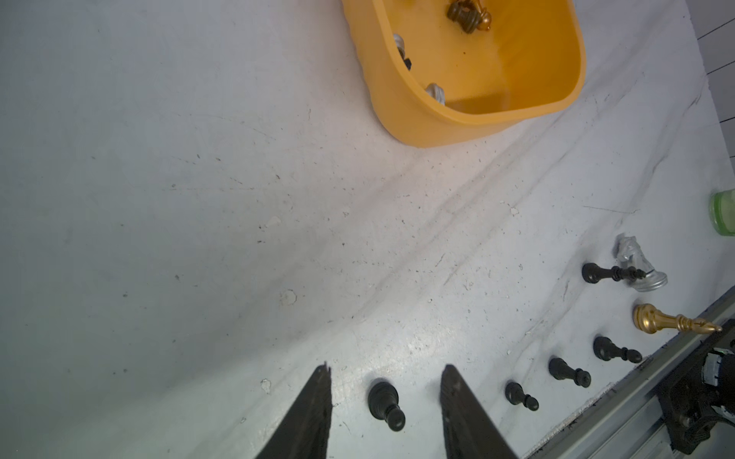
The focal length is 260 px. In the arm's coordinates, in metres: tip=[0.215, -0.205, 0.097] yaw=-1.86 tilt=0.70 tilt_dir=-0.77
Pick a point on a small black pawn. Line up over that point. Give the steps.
Small black pawn: pixel (386, 403)
Spot straight below the gripper: (332, 327)
Error right in the image: about 0.032 m
Error up in the image: about -0.044 m
Image right, in the arm's axes = (cos(yaw), sin(yaw)) = (cos(-1.86), sin(-1.86)) = (-0.285, -0.958)
Image up, in the arm's axes = (-sin(yaw), cos(yaw)) = (0.958, -0.285)
Move = error right * image right + error up * image up = 0.032 * (-0.285, -0.958) + (-0.044) * (0.958, -0.285) = (-0.051, -0.018) m
New position = tip + move = (0.215, -0.205) + (-0.051, -0.018) = (0.164, -0.223) m
Distance to move = sqrt((-0.051)^2 + (-0.018)^2) = 0.054 m
Already lined up (within 0.02 m)? 0.054 >= 0.02, so no
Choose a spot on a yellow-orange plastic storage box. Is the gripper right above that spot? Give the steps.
Yellow-orange plastic storage box: pixel (417, 118)
Spot straight below the gripper: (332, 327)
Error right in the image: about 0.039 m
Error up in the image: about 0.120 m
Image right, in the arm's axes = (cos(yaw), sin(yaw)) = (cos(-1.86), sin(-1.86)) = (-0.285, -0.958)
Image up, in the arm's axes = (-sin(yaw), cos(yaw)) = (0.958, -0.285)
Move = error right * image right + error up * image up = 0.039 * (-0.285, -0.958) + 0.120 * (0.958, -0.285) = (0.104, -0.072) m
New position = tip + move = (0.215, -0.205) + (0.104, -0.072) = (0.319, -0.277) m
Distance to move = sqrt(0.104^2 + (-0.072)^2) = 0.126 m
Lined up (within 0.02 m)? 0.126 >= 0.02, so no
